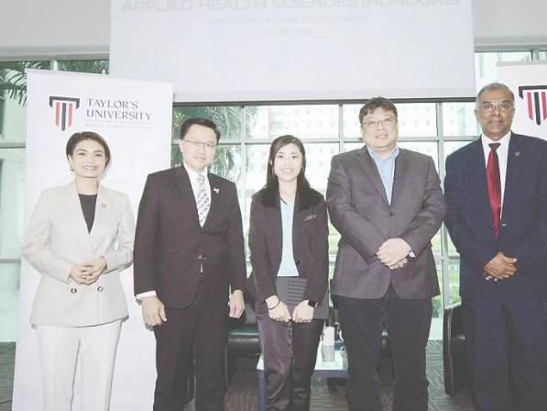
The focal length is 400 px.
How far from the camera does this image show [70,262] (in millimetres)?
2266

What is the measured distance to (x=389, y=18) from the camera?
123 inches

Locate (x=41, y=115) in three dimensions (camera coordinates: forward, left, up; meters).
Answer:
(2.81, 1.49, 0.59)

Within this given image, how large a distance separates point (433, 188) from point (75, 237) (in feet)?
6.27

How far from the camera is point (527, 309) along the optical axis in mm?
1884

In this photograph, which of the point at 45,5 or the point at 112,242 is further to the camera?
the point at 45,5

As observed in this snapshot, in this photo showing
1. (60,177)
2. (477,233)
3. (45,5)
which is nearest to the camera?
(477,233)

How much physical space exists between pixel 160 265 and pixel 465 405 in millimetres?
2386

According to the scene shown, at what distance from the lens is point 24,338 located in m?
2.72

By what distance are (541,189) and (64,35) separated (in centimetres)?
512

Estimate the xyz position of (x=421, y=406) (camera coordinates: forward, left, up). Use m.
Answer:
(1.81, -0.69, -0.93)

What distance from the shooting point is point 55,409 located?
2.26m

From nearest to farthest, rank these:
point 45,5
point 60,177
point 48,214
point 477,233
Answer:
point 477,233, point 48,214, point 60,177, point 45,5

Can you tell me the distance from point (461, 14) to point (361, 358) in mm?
2747

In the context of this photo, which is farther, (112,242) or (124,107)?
(124,107)

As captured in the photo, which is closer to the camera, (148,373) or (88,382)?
(88,382)

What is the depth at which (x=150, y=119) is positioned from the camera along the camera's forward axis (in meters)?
2.87

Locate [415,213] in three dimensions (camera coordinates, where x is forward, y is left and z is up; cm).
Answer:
(192, -70, -4)

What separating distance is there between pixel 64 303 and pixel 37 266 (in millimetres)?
243

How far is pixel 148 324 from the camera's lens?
211 cm

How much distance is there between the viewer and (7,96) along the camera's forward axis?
5559mm

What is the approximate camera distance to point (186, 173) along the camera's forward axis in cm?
222

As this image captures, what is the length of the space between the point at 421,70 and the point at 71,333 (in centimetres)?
292
